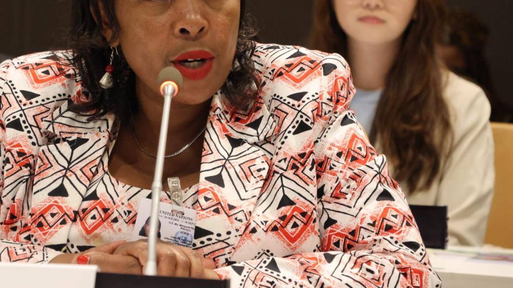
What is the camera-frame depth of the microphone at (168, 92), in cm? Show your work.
Edges: (171, 67), (155, 275)
Real size parallel to the image plane: about 25.0 cm
Size in the image = sqrt((171 - 155)^2 + (275 - 67)^2) = 209 px
Focal length: about 3450 px
Depth = focal length * real size / size in the image = 3450 * 25.0 / 209 = 412.7 cm
